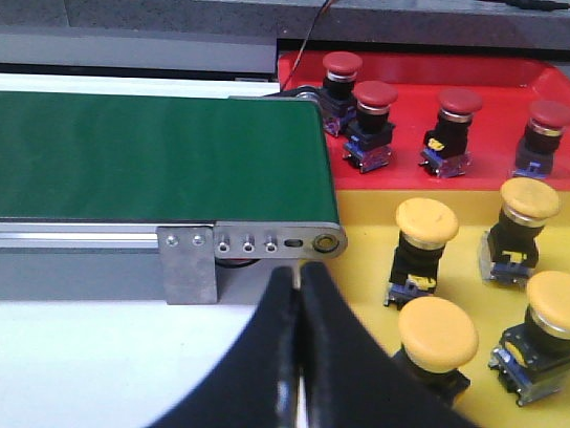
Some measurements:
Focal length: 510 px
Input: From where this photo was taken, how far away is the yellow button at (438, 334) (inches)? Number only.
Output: 9.5
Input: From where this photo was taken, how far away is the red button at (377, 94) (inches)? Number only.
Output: 16.9
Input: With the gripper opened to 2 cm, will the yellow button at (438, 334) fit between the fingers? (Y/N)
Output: N
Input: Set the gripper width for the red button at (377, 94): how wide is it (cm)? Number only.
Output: 3.6
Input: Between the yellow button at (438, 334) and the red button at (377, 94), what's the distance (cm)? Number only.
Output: 23.3
